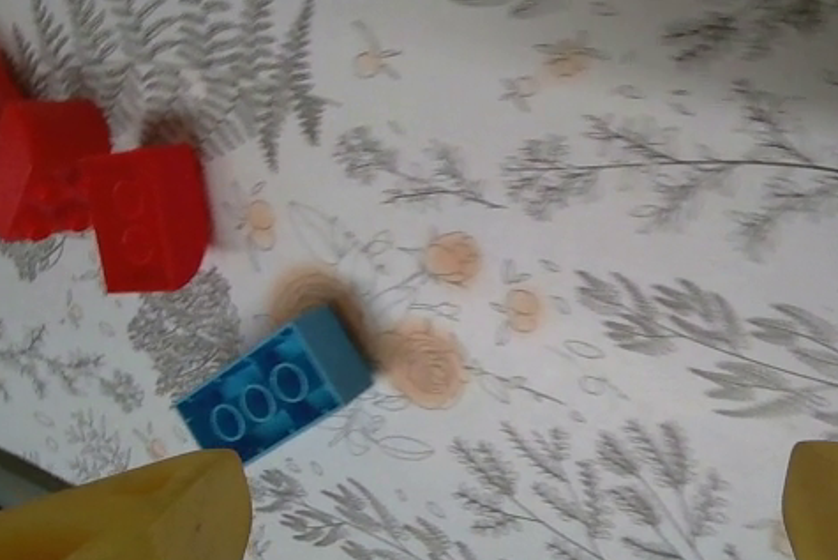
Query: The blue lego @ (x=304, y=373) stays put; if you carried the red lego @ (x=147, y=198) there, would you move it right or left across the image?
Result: Right
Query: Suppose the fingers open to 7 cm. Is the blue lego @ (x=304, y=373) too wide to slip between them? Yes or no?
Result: No
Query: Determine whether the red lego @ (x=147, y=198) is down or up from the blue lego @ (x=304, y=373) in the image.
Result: Up
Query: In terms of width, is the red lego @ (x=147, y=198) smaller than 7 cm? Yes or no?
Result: Yes
